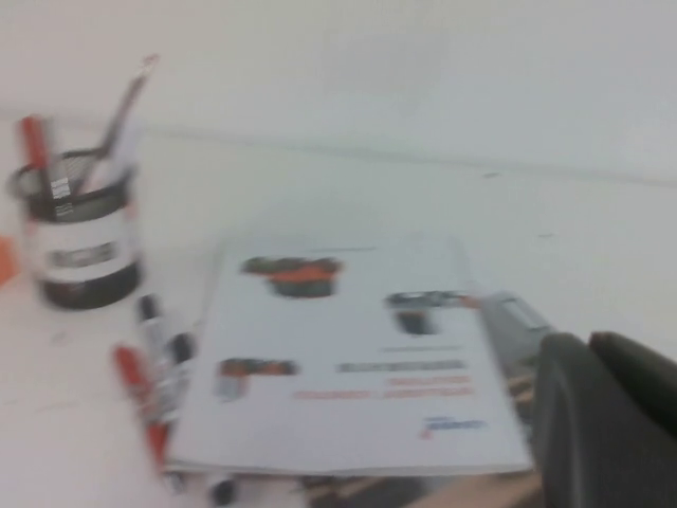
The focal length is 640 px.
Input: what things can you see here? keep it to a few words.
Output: a pen cup, pens or markers, a white booklet
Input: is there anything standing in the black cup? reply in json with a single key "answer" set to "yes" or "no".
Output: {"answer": "yes"}
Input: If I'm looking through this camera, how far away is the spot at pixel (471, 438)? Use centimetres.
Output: 41.3
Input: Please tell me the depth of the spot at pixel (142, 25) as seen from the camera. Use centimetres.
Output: 80.0
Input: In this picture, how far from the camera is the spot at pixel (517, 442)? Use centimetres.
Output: 41.1
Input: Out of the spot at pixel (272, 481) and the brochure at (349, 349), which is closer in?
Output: spot at pixel (272, 481)
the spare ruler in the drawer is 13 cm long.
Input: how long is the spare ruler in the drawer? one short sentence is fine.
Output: the spare ruler is 13 cm long.
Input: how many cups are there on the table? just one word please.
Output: one
